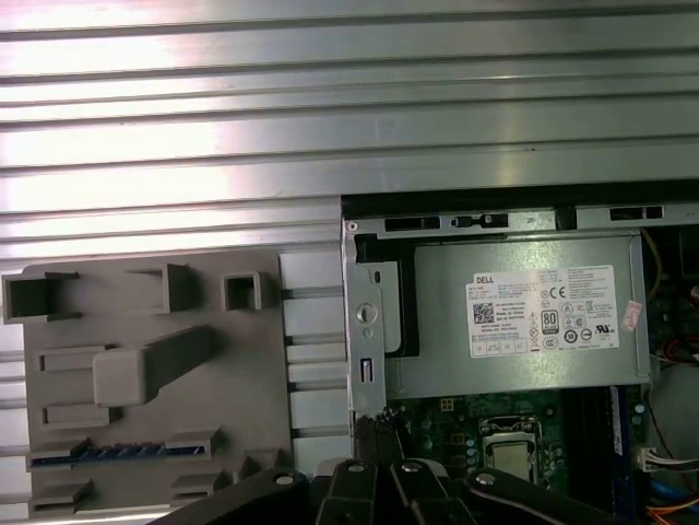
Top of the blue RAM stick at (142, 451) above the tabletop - 0.025 m
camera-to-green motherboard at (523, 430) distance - 0.354 m
